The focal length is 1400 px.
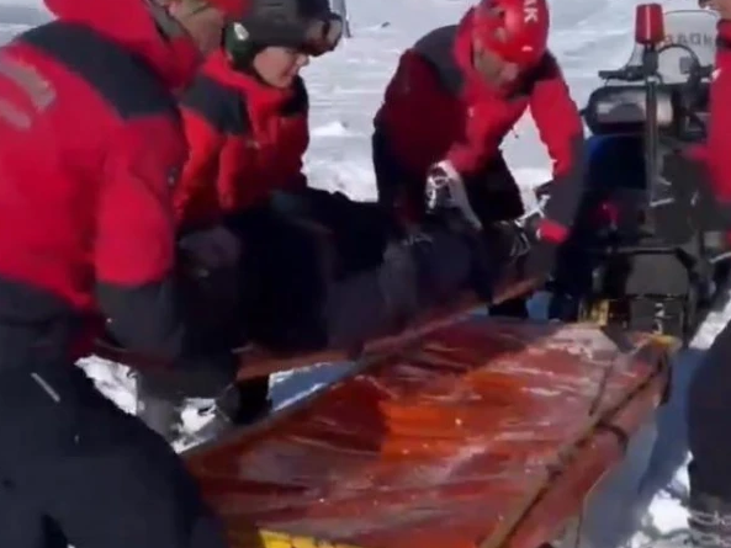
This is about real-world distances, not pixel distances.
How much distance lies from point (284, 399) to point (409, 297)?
3.12 ft

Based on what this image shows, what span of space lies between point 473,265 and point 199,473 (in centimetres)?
178

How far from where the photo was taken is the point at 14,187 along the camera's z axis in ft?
8.88

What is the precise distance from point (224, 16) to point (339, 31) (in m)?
1.87

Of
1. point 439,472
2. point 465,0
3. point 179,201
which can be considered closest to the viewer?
point 439,472

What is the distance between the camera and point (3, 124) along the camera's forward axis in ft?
8.84

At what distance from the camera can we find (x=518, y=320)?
16.4ft

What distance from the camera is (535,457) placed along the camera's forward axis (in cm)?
374

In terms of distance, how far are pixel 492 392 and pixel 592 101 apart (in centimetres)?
254

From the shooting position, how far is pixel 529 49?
5.15 meters

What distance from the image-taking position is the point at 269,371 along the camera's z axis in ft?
14.3

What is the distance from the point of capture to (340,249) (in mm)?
4771

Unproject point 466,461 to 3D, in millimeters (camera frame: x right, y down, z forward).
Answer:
(274, 508, 3801)

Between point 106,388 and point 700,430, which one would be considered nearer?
point 700,430

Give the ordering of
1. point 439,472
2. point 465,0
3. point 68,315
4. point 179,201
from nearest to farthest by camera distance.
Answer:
point 68,315
point 439,472
point 179,201
point 465,0

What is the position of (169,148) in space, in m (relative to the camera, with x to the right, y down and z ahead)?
(-0.38, -0.25, 2.73)

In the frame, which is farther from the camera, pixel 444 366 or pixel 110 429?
pixel 444 366

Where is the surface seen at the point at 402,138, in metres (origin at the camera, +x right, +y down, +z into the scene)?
(0.15, -0.56, 5.75)

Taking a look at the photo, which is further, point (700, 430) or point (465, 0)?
point (465, 0)

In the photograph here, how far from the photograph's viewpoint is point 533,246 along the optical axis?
5.37 meters

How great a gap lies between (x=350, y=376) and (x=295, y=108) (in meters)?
1.08

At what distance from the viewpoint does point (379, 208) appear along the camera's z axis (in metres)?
5.13

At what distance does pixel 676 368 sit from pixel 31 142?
3827 millimetres
